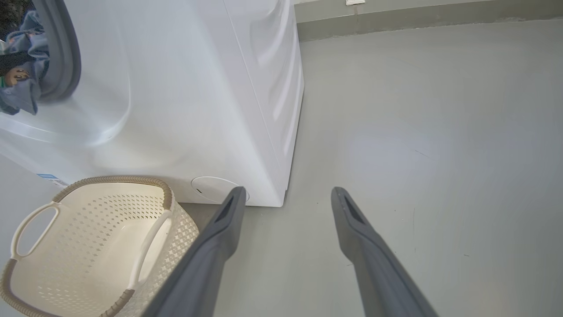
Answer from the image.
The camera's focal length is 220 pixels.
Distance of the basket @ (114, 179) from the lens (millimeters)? The basket @ (114, 179) sits about 385 mm away.
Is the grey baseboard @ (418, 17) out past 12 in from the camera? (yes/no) Yes.
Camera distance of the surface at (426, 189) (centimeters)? About 38.4 cm from the camera.
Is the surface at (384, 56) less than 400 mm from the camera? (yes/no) No.
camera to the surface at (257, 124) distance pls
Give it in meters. It's about 0.281 m away.
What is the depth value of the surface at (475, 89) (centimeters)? About 51.3 cm.
